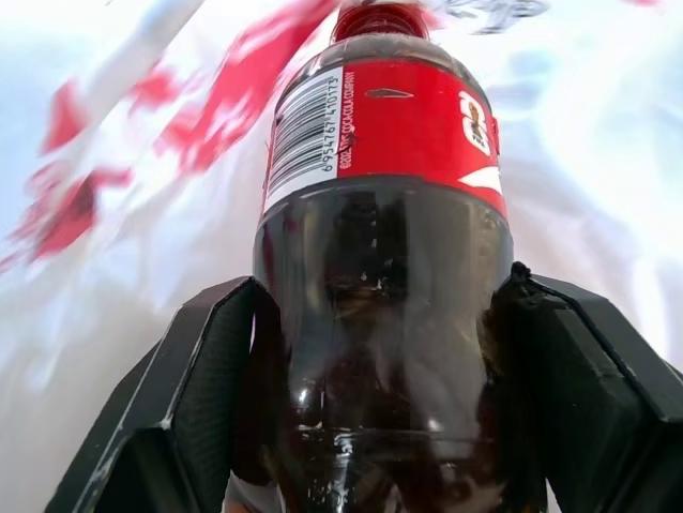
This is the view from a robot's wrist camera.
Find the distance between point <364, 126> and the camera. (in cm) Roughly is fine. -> That's 9 centimetres.
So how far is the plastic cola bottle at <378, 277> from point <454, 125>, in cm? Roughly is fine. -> It comes to 4 centimetres.
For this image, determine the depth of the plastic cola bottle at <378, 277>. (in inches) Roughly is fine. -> Estimated at 3 inches.
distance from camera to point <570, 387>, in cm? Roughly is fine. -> Roughly 7 centimetres from the viewpoint.
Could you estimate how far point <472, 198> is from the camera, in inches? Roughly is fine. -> 3 inches from the camera.
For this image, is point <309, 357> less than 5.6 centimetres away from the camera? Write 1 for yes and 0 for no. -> 0
